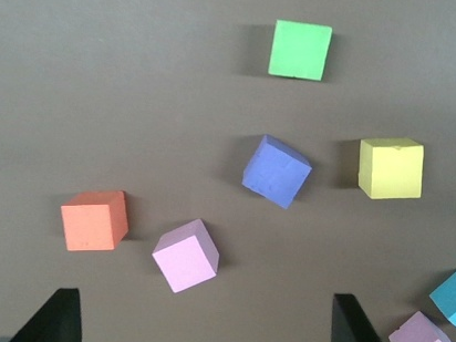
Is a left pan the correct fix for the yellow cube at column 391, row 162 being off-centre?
No.
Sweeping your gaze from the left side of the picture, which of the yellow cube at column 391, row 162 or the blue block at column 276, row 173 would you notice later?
The yellow cube.
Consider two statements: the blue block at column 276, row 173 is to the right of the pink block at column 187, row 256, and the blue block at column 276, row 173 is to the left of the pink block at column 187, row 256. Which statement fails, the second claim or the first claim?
The second claim.
